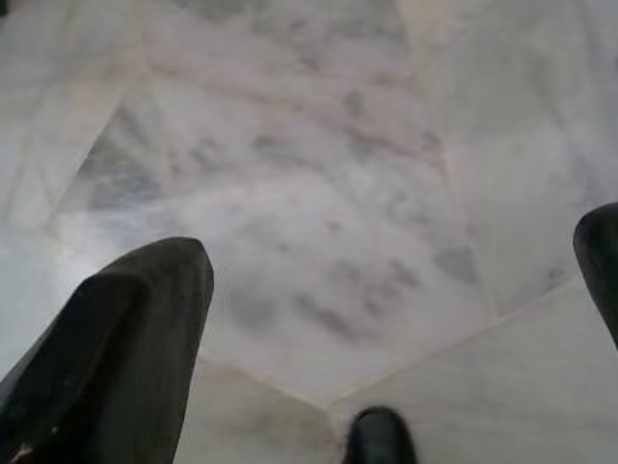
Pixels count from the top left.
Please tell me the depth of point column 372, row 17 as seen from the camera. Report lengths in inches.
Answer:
26.5 inches
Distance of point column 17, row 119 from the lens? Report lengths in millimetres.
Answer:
756 millimetres
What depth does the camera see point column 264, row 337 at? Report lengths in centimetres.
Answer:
64.5 centimetres
